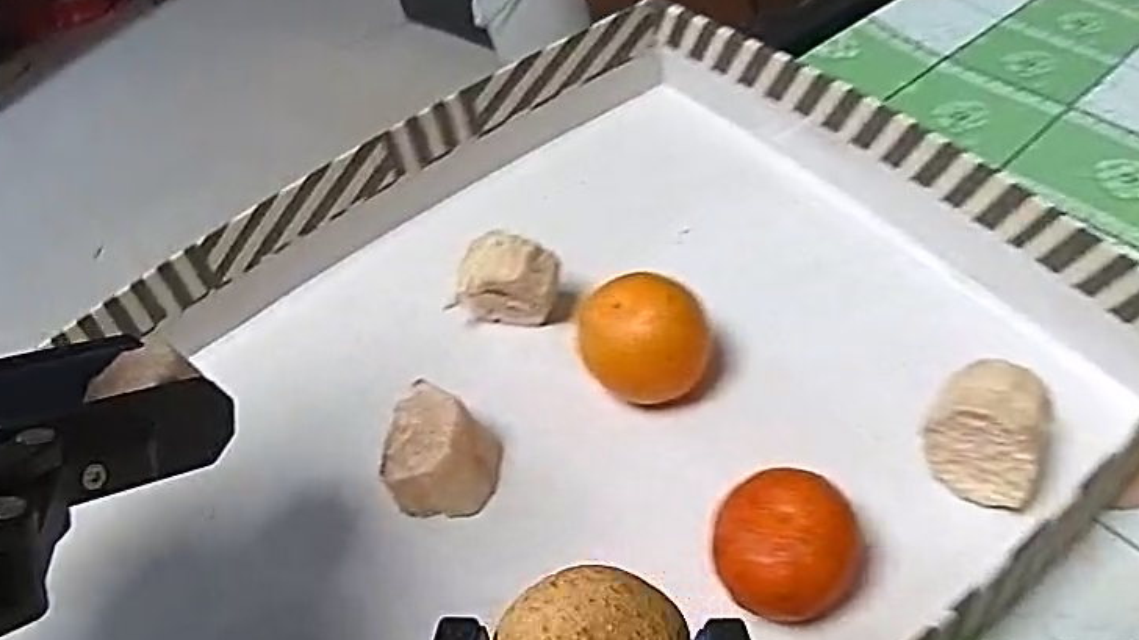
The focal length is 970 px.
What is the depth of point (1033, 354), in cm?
23.8
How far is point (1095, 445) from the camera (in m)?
0.215
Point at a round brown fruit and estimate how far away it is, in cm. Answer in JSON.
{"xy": [585, 639], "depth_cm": 11.5}
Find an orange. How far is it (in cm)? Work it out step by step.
Position in the image: (639, 329)
Endpoints: (618, 278), (671, 402)
Apparent span = √((671 − 618)² + (402 − 278)²) = 135 px
Real span ≈ 3.4 cm
Distance from the camera = focal length × real span / apparent span = 970 × 3.4 / 135 = 24.4 cm
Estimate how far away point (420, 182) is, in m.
0.316
